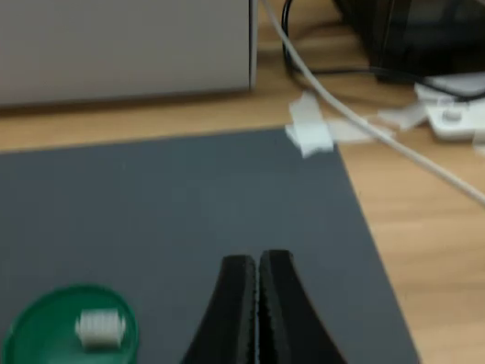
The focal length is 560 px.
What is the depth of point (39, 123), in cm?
52.5
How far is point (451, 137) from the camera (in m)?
0.48
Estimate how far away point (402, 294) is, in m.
0.37
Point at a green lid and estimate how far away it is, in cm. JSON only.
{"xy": [41, 336], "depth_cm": 36.0}
